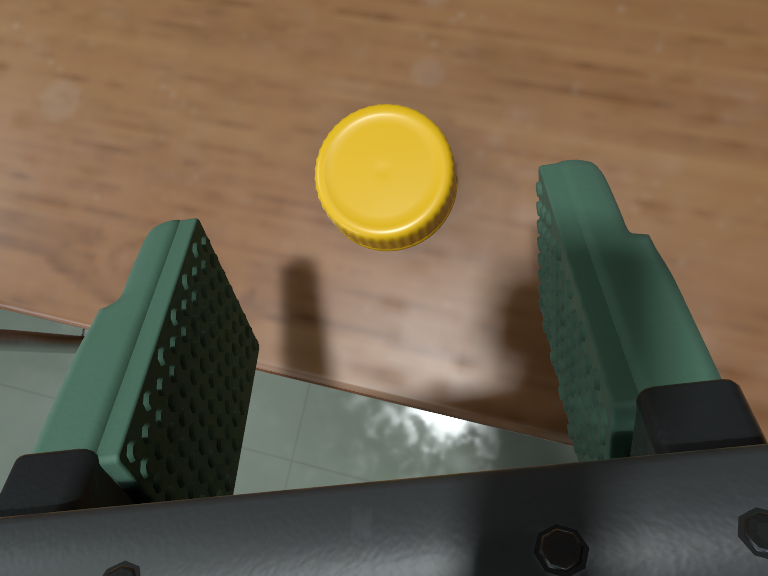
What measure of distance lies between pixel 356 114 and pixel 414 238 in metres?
0.039

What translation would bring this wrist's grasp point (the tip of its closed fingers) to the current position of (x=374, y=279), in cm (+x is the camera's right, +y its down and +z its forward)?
(-0.2, 0.2, 6.1)

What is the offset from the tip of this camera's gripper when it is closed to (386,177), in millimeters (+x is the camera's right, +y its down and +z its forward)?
(1, -26, 49)

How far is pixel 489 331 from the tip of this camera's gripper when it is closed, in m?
0.065

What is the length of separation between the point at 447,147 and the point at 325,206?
37 mm

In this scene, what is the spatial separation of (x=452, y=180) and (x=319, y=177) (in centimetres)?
3.7

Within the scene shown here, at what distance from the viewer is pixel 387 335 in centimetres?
19.0

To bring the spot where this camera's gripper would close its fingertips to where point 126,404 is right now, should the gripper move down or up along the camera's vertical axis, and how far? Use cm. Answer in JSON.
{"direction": "down", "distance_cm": 2.1}

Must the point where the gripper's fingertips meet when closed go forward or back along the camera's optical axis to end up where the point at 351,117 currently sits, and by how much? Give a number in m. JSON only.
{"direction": "forward", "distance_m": 0.053}

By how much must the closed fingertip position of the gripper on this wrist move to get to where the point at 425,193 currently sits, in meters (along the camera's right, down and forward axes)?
(0.012, -0.022, 0.047)

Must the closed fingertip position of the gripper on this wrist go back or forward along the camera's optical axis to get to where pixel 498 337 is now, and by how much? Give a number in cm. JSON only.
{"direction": "forward", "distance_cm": 5.4}

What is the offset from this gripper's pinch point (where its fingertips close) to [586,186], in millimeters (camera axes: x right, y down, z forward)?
(34, -12, -25)

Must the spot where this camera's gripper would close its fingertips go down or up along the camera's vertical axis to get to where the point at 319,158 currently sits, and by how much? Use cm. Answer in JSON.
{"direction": "up", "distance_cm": 3.2}

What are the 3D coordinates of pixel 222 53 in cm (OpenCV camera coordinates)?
(-5.2, -7.5, 20.9)

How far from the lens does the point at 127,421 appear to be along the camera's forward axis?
89 millimetres

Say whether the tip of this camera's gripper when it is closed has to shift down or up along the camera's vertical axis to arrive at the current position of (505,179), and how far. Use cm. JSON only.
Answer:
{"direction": "up", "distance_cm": 2.7}

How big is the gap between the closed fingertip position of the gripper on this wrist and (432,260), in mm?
61

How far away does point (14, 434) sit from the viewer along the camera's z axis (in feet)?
3.495

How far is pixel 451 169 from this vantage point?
17.8cm

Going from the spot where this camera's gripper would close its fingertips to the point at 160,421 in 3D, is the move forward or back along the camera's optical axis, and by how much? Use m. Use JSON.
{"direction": "back", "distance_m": 0.035}
